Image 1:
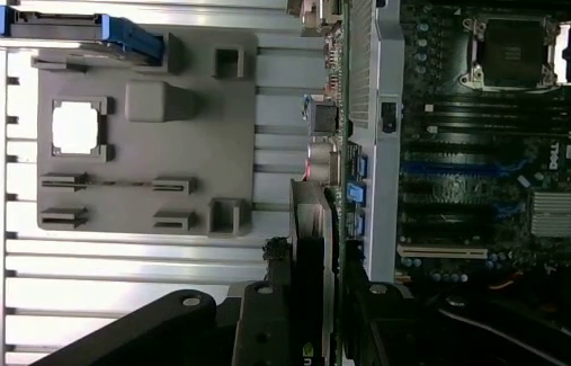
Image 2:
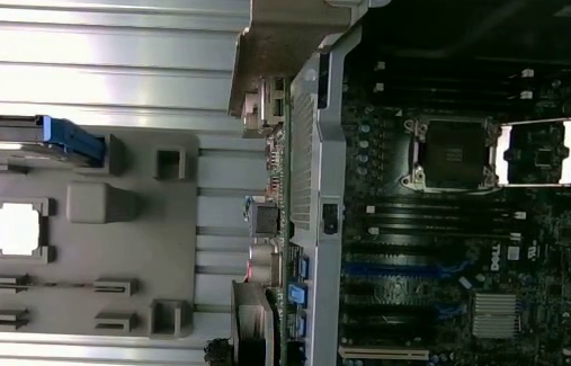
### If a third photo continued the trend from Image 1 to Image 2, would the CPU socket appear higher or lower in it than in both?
lower

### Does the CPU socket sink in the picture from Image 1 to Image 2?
yes

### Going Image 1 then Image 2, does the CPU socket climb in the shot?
no

